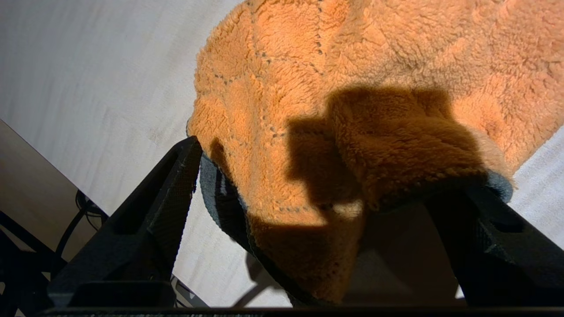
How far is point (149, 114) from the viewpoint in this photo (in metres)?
0.196

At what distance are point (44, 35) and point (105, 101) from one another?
0.081 meters

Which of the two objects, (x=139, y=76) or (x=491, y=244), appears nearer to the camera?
(x=491, y=244)

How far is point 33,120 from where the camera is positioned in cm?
23.3

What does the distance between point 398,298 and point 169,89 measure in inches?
7.43

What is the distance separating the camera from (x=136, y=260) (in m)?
0.067

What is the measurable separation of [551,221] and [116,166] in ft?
0.857

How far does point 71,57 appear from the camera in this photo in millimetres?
215

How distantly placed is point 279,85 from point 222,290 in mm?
147

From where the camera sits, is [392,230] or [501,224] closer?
[501,224]

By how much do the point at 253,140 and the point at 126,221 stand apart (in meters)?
0.057

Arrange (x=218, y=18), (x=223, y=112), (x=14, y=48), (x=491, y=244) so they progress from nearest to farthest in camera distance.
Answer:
(x=491, y=244) < (x=223, y=112) < (x=218, y=18) < (x=14, y=48)

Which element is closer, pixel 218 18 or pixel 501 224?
pixel 501 224

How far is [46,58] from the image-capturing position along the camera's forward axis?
8.80 inches

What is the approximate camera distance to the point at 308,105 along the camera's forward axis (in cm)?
10.6

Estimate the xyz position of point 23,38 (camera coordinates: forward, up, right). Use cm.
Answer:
(22.9, 9.8, -21.1)

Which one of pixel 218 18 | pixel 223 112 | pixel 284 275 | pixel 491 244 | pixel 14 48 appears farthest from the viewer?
pixel 14 48

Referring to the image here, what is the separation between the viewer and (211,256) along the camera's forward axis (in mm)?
189

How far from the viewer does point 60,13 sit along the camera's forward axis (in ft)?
0.704

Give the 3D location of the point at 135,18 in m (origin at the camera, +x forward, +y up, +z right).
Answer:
(0.192, 0.097, -0.100)

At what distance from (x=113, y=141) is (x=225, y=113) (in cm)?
12.5

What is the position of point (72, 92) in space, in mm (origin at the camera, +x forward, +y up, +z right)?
(217, 52, -162)

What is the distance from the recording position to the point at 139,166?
7.96 inches
